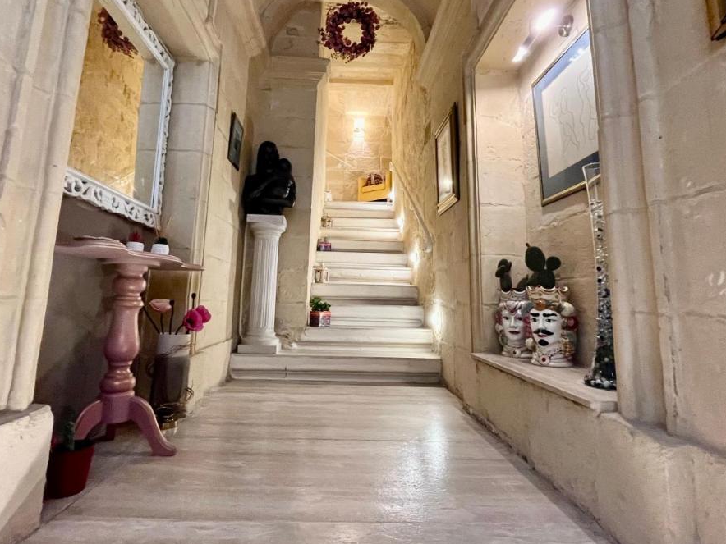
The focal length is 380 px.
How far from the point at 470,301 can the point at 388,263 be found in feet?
7.52

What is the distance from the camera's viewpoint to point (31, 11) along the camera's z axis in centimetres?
88

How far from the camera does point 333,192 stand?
7.53 metres

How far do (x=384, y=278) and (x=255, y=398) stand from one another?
2.24m

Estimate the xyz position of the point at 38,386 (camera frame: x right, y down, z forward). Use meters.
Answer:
(-1.14, 0.39, 1.34)

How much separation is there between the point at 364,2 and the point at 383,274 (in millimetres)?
2802

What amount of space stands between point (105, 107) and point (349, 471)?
7.40 feet

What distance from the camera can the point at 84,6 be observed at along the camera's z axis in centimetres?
100

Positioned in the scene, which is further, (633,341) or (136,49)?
(136,49)

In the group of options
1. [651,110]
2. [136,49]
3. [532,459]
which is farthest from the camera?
[136,49]

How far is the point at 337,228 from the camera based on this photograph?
5248 mm

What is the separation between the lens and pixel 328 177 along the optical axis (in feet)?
24.7

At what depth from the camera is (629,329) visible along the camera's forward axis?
1.05 m

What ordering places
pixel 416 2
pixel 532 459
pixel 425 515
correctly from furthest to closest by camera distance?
pixel 416 2 > pixel 532 459 > pixel 425 515

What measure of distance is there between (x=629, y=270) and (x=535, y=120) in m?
1.33

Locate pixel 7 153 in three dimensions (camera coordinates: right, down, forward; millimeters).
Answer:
(-870, -295, 871)

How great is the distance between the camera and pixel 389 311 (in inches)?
142

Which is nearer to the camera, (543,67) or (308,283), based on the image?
(543,67)

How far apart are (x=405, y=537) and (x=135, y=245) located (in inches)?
51.4

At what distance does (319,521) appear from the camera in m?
1.12

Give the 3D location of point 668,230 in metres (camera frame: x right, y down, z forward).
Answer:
(0.76, -0.11, 0.97)

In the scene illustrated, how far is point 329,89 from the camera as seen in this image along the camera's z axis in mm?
6696
